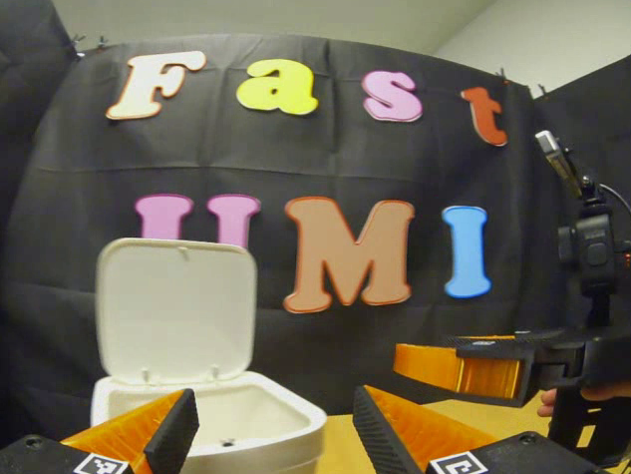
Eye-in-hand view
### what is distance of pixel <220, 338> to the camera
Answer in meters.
0.346

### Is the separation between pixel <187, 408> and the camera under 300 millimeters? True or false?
True.

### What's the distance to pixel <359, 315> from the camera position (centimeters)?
74.2

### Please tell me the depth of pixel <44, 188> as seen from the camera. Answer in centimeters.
61.1

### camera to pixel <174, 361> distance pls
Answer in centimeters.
31.2

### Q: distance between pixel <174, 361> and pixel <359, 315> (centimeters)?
51.0

